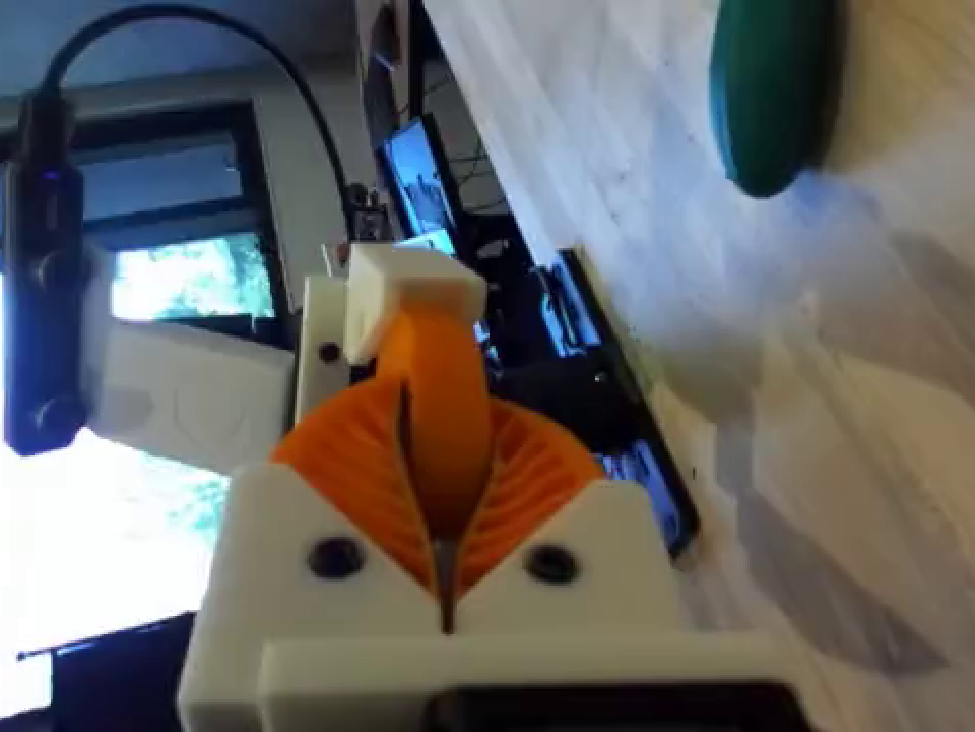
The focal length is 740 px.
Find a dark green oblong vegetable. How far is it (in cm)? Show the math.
Location: (774, 68)
Edges: (711, 98), (833, 98)
Apparent span = 833 - 711 = 122 px
Actual span ~ 3.8 cm
Depth = focal length * actual span / apparent span = 740 * 3.8 / 122 = 23.0 cm
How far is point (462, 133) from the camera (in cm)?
238.5
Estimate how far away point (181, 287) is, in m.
2.942
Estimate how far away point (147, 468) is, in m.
2.578
